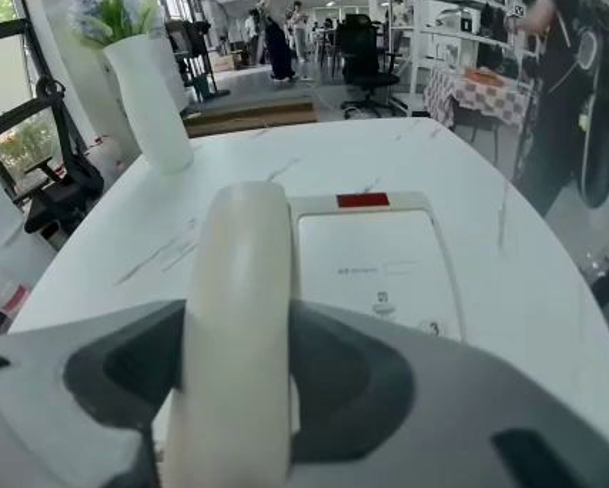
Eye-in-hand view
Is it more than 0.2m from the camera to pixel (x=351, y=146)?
yes
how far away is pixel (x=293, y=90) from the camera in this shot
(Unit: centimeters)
Roughly 250.6cm from the viewpoint.
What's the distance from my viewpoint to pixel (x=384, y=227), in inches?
It's about 6.2in away.
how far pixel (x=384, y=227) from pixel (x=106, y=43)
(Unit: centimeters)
About 41.5cm, straight-line.
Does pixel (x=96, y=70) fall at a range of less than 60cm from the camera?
no
